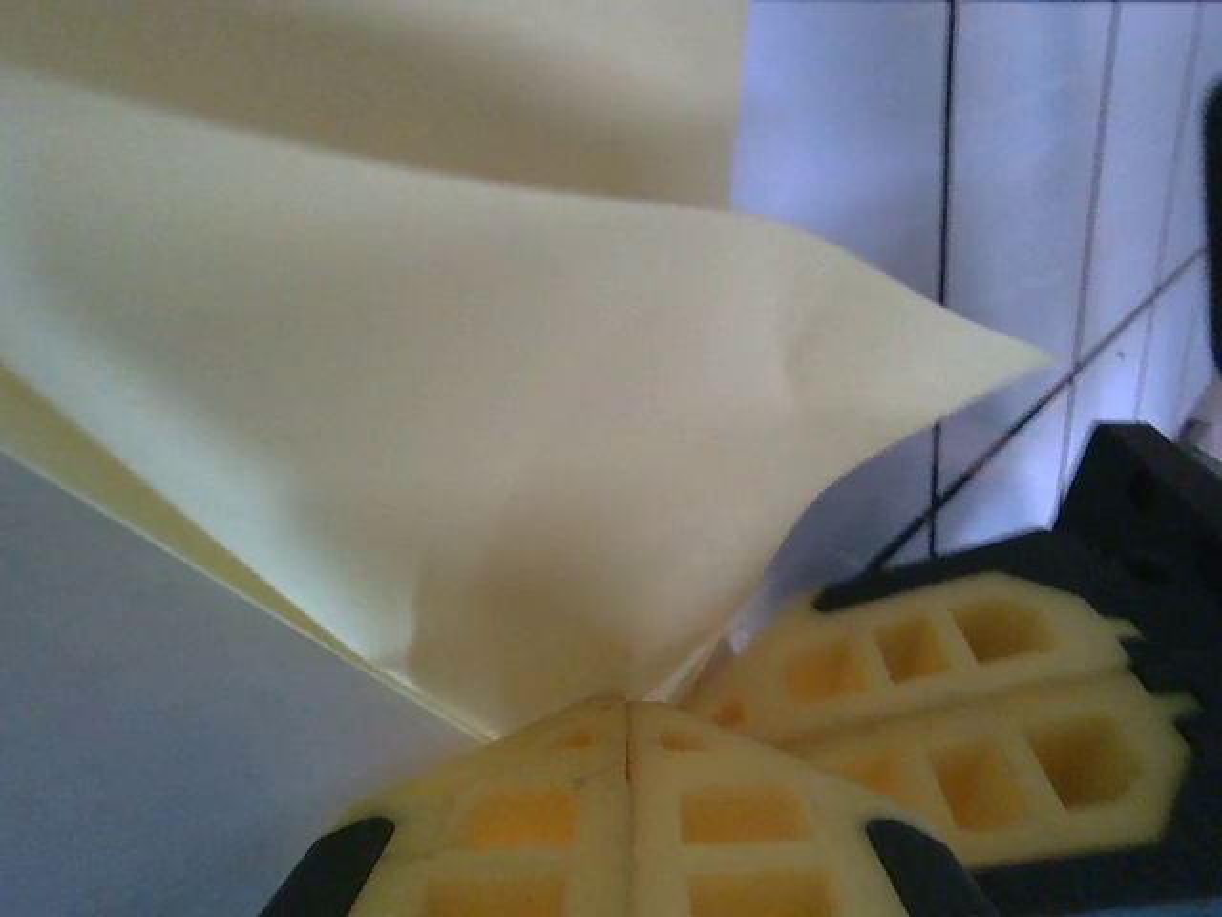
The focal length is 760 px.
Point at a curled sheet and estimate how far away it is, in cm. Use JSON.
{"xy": [516, 430], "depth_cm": 7.9}
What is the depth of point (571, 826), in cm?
7.0
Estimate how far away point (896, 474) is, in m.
0.149
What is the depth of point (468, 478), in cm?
7.5
